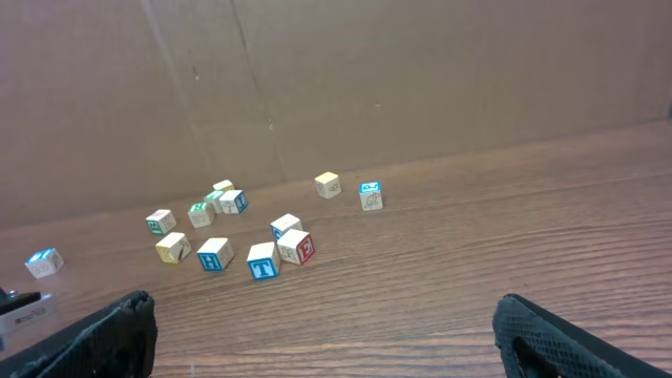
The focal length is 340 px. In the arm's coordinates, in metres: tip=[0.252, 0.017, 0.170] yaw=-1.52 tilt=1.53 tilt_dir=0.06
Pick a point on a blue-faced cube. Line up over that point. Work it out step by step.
Blue-faced cube: at (263, 257)
Spot straight below the gripper: below the picture
Gap right in the picture ≈ -0.117 m
Gap up in the picture ≈ 0.246 m
Picture right, in the arm's axes = (cos(yaw), sin(yaw)) = (cos(-1.52), sin(-1.52)) = (0.051, -0.999)
Picture up, in the arm's axes = (-sin(yaw), cos(yaw)) = (0.999, 0.051)
Move = gap right × picture right + gap up × picture up = -0.117 × (0.051, -0.999) + 0.246 × (0.999, 0.051) = (0.240, 0.129) m
Goal = tip + move = (0.252, 0.017) + (0.240, 0.129) = (0.492, 0.146) m
Distance to move = √(0.240² + 0.129²) = 0.272 m
Lined up before moving (within 0.02 m)? 0.272 ≥ 0.02, so no
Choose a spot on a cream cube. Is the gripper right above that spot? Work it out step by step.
Cream cube: at (173, 247)
Spot straight below the gripper: below the picture
Gap right in the picture ≈ -0.260 m
Gap up in the picture ≈ 0.312 m
Picture right, in the arm's axes = (cos(yaw), sin(yaw)) = (cos(-1.52), sin(-1.52)) = (0.051, -0.999)
Picture up, in the arm's axes = (-sin(yaw), cos(yaw)) = (0.999, 0.051)
Move = gap right × picture right + gap up × picture up = -0.260 × (0.051, -0.999) + 0.312 × (0.999, 0.051) = (0.298, 0.276) m
Goal = tip + move = (0.252, 0.017) + (0.298, 0.276) = (0.550, 0.293) m
Distance to move = √(0.298² + 0.276²) = 0.406 m
Lined up (within 0.02 m)? 0.406 ≥ 0.02, so no
